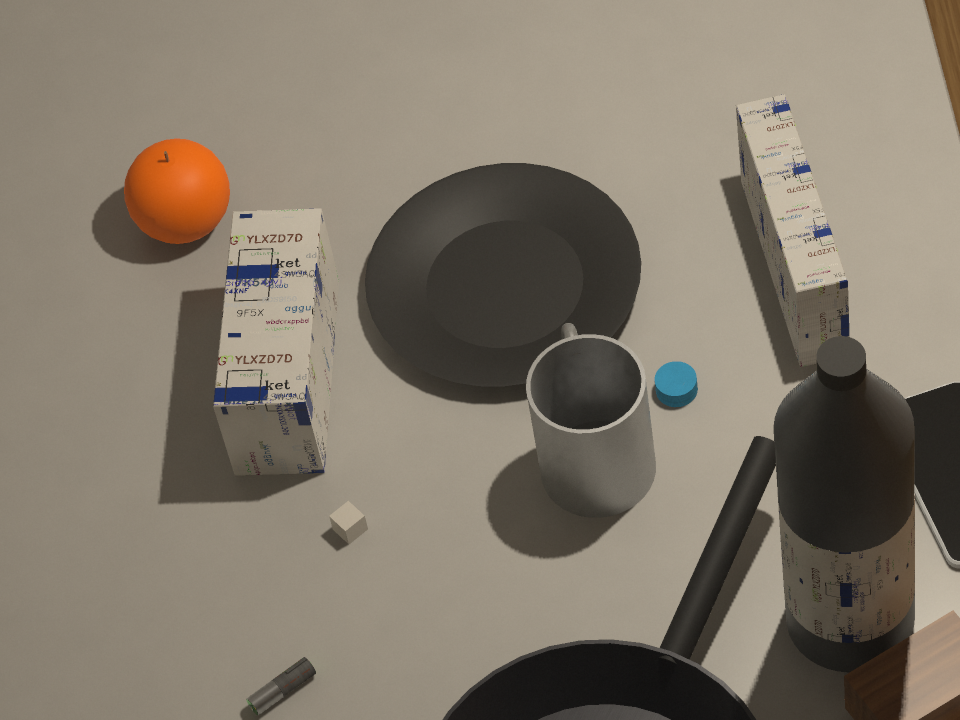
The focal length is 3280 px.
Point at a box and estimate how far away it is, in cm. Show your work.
Position in the image: (277, 342)
Edge pixels: (266, 474), (286, 210)
Size in the image = √((286 − 266)² + (474 − 210)²) = 265 px
True size ≈ 19.3 cm
Distance = focal length × true size / size in the image = 3280 × 19.3 / 265 = 238.9 cm
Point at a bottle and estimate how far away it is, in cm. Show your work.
Position in the image: (846, 510)
Edge pixels: (779, 508), (914, 499)
Size in the image = √((914 − 779)² + (508 − 499)²) = 135 px
True size ≈ 8.6 cm
Distance = focal length × true size / size in the image = 3280 × 8.6 / 135 = 208.9 cm
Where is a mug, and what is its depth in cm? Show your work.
Position in the image: (586, 400)
Edge pixels: (577, 334), (607, 516)
Size in the image = √((607 − 577)² + (516 − 334)²) = 184 px
True size ≈ 13.3 cm
Distance = focal length × true size / size in the image = 3280 × 13.3 / 184 = 237.1 cm
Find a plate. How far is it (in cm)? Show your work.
Position in the image: (500, 271)
Edge pixels: (382, 334), (619, 208)
Size in the image = √((619 − 382)² + (334 − 208)²) = 268 px
True size ≈ 20.3 cm
Distance = focal length × true size / size in the image = 3280 × 20.3 / 268 = 248.4 cm
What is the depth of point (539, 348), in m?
2.40
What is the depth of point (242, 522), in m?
2.35
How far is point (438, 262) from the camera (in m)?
2.46
